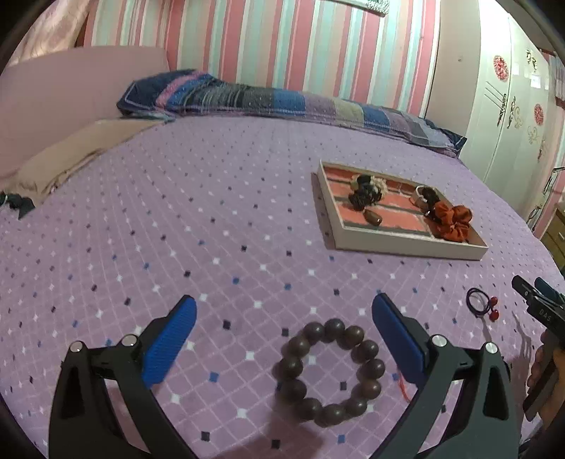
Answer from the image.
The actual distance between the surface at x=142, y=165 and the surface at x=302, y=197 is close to three hundred eighty-nine millimetres.
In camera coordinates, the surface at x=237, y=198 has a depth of three hundred forty-nine millimetres.
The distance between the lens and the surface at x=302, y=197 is three hundred seventy-seven millimetres.
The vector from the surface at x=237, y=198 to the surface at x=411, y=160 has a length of seven hundred thirty-four millimetres.
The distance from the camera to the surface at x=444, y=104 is one thousand one hundred fifty millimetres.
